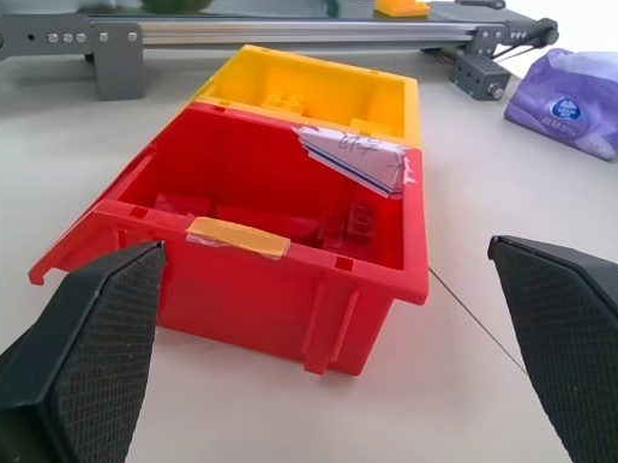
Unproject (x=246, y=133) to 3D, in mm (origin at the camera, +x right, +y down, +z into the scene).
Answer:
(-35, -56, 269)

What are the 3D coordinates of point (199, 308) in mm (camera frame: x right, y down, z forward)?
(-49, 35, 213)

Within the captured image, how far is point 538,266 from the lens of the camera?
8.7cm

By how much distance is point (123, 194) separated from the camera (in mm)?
241

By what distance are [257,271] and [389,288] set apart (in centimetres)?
5.2

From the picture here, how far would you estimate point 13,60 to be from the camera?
0.456 m

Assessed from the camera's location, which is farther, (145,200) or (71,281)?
(145,200)

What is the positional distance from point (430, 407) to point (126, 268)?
0.187m

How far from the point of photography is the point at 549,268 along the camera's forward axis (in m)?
0.083

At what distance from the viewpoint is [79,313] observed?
66mm

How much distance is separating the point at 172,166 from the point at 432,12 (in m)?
0.482

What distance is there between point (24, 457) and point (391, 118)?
33.7cm

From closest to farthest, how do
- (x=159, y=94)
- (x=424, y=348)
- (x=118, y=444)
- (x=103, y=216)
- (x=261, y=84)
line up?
(x=118, y=444) → (x=103, y=216) → (x=424, y=348) → (x=261, y=84) → (x=159, y=94)

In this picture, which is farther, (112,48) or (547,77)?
(547,77)

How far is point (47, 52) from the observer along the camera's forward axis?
376mm

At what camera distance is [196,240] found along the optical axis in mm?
180

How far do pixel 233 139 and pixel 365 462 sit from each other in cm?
17.9

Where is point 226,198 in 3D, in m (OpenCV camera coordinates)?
(-0.051, -0.021, 0.291)

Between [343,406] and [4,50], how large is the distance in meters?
0.368

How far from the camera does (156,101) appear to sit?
0.436m

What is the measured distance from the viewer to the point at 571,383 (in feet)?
0.250

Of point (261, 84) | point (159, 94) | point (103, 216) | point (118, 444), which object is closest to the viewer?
point (118, 444)

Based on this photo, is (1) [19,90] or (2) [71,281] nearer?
(2) [71,281]
